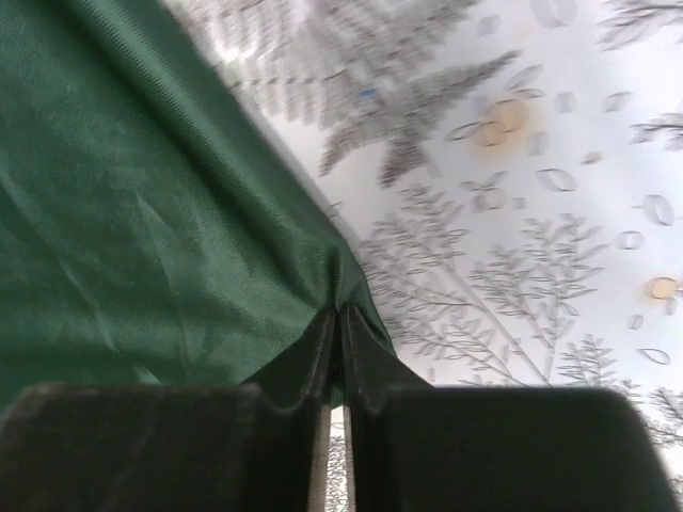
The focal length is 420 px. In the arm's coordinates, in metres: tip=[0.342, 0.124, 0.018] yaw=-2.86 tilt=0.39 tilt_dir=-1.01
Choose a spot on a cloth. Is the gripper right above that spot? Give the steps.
Cloth: at (169, 256)
Going straight down, the gripper lands at: (339, 308)
Error right in the image ≈ -0.061 m
Error up in the image ≈ 0.018 m
Image right, in the arm's axes = (cos(yaw), sin(yaw)) = (cos(-2.86), sin(-2.86)) = (-0.961, -0.278)
Image up, in the arm's axes = (-sin(yaw), cos(yaw)) = (0.278, -0.961)
Move = error right × image right + error up × image up = -0.061 × (-0.961, -0.278) + 0.018 × (0.278, -0.961) = (0.064, 0.000) m
Target = tip + move = (0.342, 0.124) + (0.064, 0.000) = (0.406, 0.124) m
Length of the move = √(0.064² + 0.000²) = 0.064 m
Lined up (within 0.02 m)? 0.064 ≥ 0.02, so no
